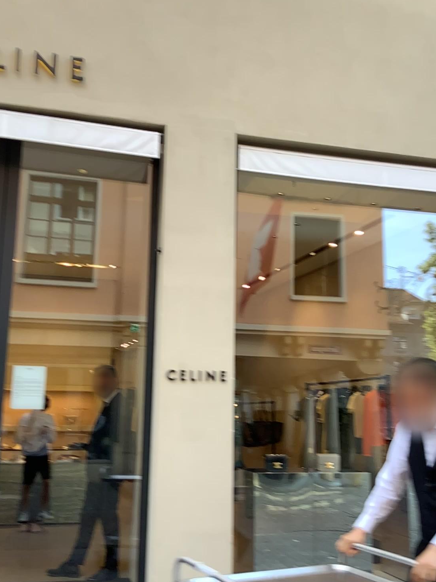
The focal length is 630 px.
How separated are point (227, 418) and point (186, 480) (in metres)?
0.52

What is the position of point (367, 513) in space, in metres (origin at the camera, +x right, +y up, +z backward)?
(0.70, -1.04, -2.94)

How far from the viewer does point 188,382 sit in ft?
14.5

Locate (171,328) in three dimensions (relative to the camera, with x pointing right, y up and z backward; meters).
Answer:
(-0.33, -0.26, -4.47)

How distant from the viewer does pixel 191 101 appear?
495 centimetres

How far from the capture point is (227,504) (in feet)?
14.3

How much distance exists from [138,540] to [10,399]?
51.3 inches

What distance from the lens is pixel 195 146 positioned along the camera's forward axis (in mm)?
4796

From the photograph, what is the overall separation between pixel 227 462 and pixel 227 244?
156cm

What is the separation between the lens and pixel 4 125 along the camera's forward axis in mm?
4408

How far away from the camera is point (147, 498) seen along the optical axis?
4.24 metres

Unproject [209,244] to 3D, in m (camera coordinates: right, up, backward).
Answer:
(-0.06, 0.34, -4.65)

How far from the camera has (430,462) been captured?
2.73 meters

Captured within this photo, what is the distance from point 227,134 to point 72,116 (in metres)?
1.16

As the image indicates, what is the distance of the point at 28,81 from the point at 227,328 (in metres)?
2.32

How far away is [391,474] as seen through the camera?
2.89 m

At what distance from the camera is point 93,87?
4787 mm
